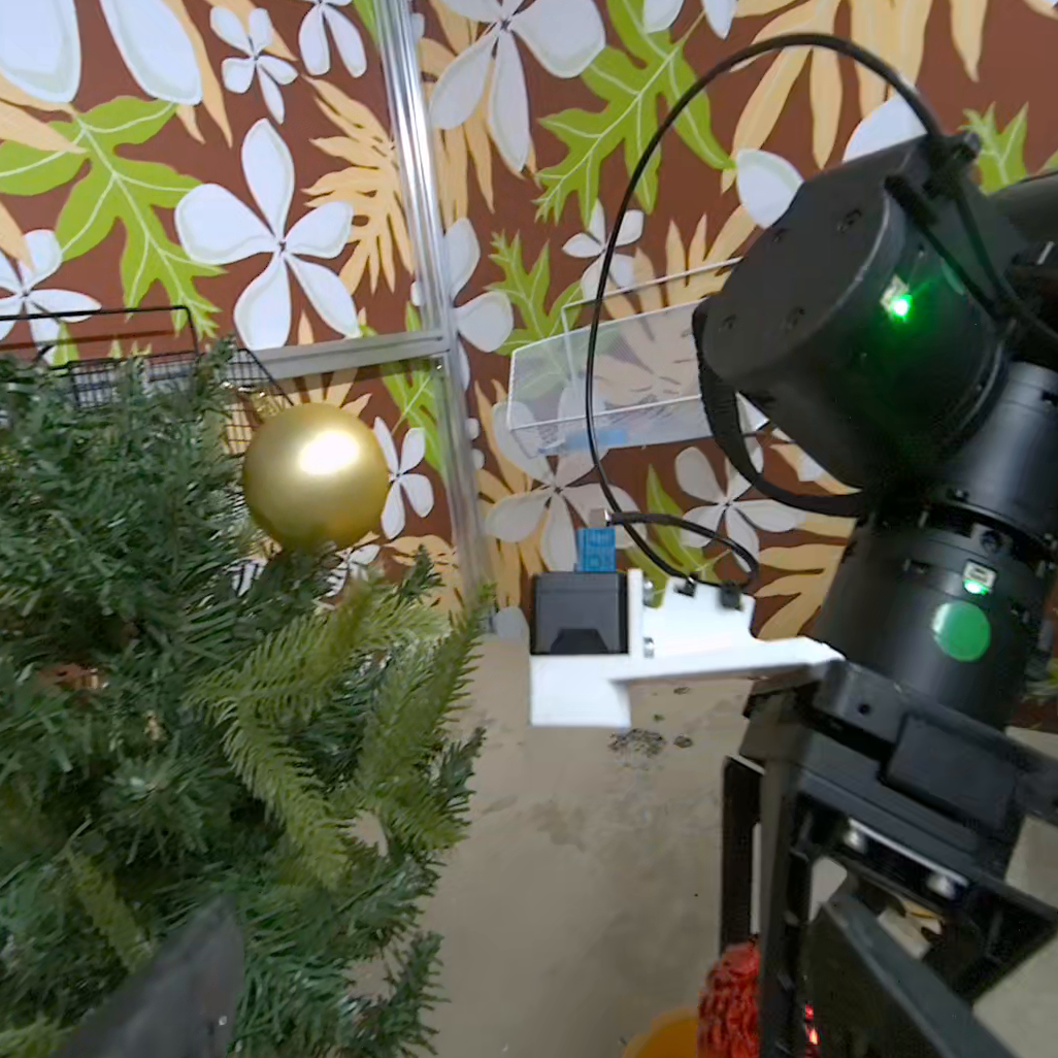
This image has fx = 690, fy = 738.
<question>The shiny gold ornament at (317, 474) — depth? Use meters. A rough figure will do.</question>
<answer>0.26 meters</answer>
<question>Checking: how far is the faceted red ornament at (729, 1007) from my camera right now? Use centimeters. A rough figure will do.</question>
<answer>20 centimeters</answer>
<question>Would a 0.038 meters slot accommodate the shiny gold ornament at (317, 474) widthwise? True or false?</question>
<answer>false</answer>
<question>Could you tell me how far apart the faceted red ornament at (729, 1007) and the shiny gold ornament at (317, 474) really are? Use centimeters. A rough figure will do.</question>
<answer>21 centimeters</answer>
